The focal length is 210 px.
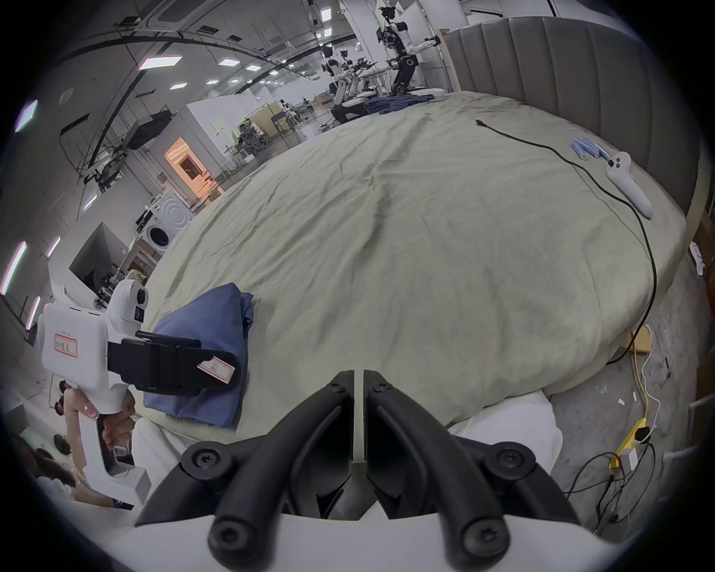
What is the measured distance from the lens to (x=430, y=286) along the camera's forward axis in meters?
0.176

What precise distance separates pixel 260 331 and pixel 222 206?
79.5 centimetres

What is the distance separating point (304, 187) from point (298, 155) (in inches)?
15.75

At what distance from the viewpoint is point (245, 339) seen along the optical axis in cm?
22.5

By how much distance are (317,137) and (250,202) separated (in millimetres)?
549

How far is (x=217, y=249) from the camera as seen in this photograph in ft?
1.419

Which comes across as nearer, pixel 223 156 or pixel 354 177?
pixel 354 177

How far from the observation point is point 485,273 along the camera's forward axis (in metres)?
0.163

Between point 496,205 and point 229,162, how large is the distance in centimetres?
760.4

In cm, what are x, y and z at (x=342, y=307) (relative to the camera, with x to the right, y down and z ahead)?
(-1.4, 1.9, 19.9)

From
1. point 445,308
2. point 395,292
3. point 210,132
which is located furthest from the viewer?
point 210,132

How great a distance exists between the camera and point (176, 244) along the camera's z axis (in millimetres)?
817

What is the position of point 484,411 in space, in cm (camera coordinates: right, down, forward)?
(8.7, 8.6, 11.2)

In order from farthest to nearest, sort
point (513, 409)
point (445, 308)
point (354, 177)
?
point (354, 177), point (445, 308), point (513, 409)

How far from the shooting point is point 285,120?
484.4 cm

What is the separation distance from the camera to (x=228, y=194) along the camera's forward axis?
0.839 meters

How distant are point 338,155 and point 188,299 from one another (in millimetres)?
499

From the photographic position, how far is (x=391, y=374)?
0.482ft

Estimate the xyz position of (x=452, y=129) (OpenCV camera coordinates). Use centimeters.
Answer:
(22.0, -36.5, 37.0)

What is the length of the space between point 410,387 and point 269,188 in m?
0.625

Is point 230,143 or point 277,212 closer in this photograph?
point 277,212

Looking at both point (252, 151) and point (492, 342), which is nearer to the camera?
point (492, 342)

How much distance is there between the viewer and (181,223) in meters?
2.220
